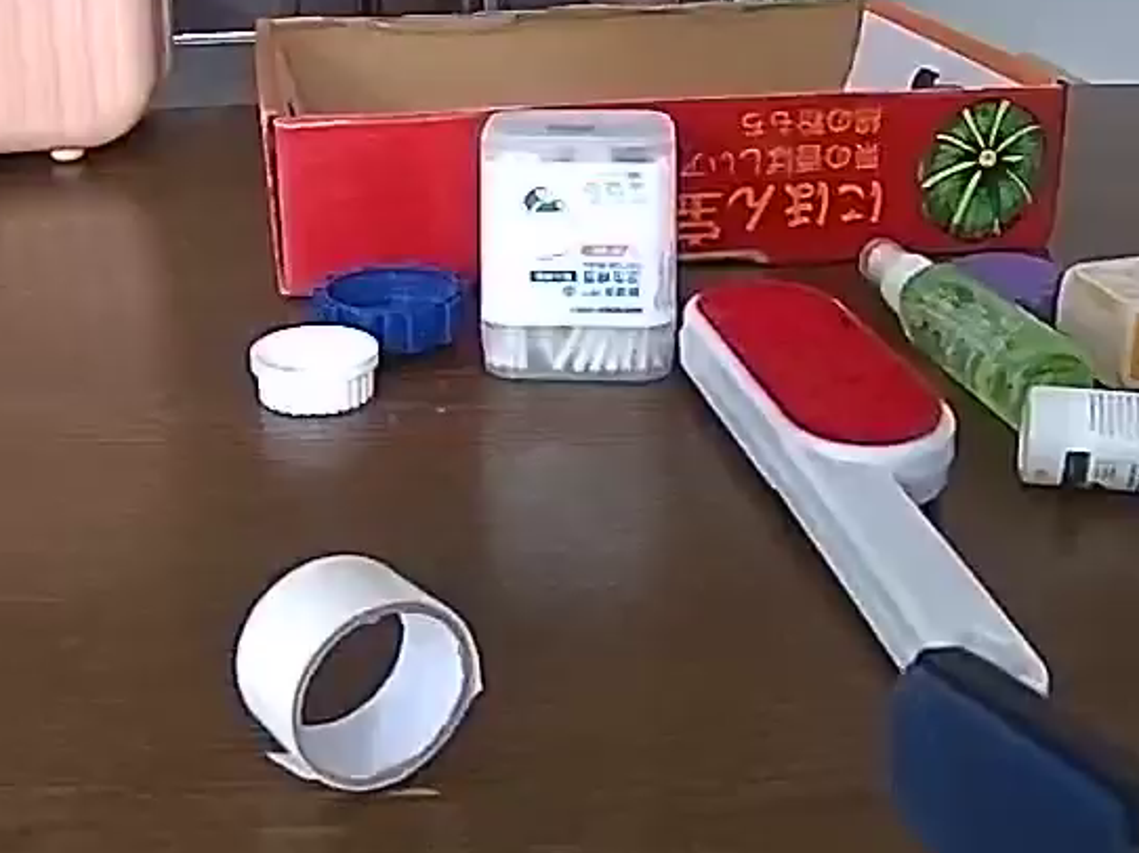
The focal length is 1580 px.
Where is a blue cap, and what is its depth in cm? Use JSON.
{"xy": [398, 307], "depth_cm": 56.7}
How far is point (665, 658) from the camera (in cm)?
36.7
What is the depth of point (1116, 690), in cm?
33.5
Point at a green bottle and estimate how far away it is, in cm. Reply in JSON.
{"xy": [982, 324], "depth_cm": 48.5}
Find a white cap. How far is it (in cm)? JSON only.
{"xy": [314, 370], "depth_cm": 50.6}
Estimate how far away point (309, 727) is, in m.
0.330
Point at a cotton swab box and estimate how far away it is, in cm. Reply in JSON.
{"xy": [583, 240], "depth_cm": 51.0}
